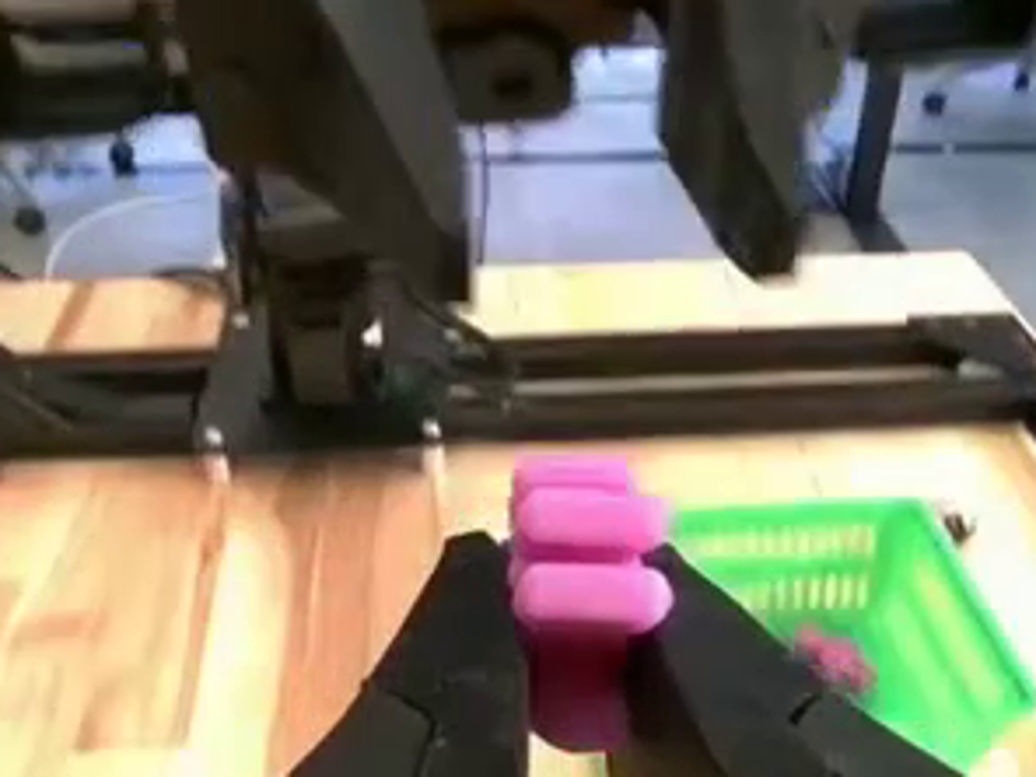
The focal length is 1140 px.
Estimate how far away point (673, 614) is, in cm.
8.8
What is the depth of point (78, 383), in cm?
59.4
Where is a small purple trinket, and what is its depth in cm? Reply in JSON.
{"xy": [582, 593], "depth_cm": 9.0}
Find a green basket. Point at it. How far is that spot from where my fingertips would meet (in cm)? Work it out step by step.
Where the fingertips would meet: at (590, 590), depth ≈ 10.9 cm
Green basket: at (866, 603), depth ≈ 47.7 cm
Forward = object depth − fingertip depth = 47.7 − 10.9 = 36.8 cm
Right of the fingertips ≈ 15.2 cm
Down from the fingertips ≈ 6.9 cm
Straight-line distance = √(forward² + right² + down²) = √(36.8² + 15.2² + 6.9²) = 40.4 cm
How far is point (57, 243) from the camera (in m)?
2.521
